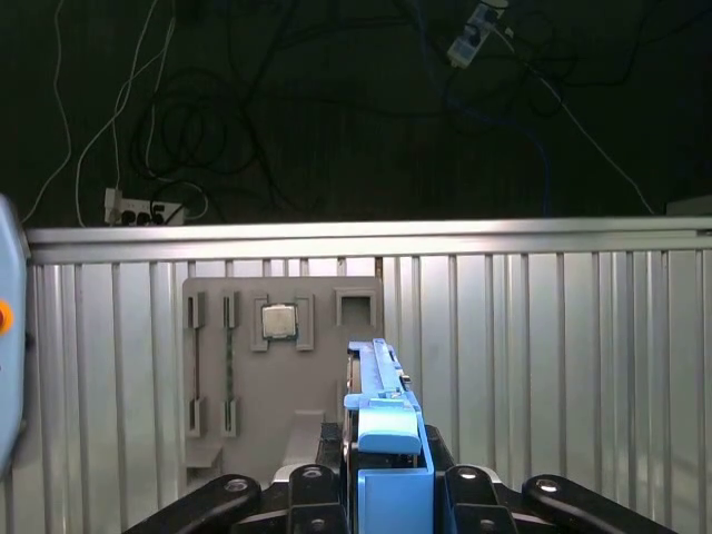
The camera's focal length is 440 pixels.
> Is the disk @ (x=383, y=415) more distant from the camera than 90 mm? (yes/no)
Yes
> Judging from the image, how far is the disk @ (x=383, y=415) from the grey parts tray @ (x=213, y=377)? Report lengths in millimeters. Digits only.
364
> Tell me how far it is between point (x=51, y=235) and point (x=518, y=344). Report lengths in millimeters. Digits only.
513
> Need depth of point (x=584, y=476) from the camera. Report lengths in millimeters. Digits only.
483
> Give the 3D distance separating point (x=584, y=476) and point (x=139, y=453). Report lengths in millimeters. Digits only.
487
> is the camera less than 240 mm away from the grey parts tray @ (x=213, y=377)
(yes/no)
No
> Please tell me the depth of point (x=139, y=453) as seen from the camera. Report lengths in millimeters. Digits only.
466
